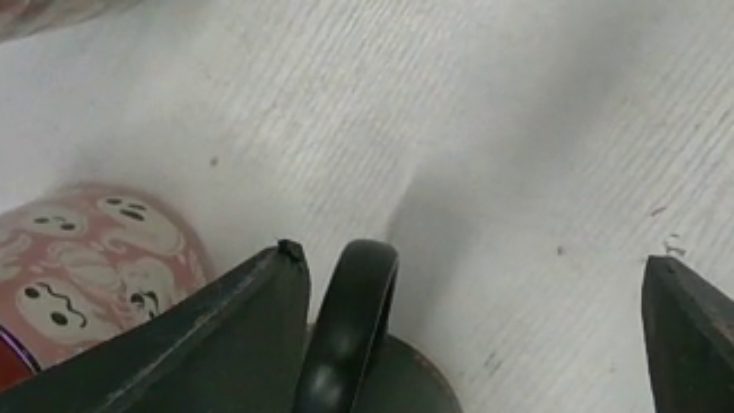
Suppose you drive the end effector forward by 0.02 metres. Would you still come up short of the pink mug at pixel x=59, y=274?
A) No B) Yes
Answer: B) Yes
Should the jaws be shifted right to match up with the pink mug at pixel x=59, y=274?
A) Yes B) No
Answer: B) No
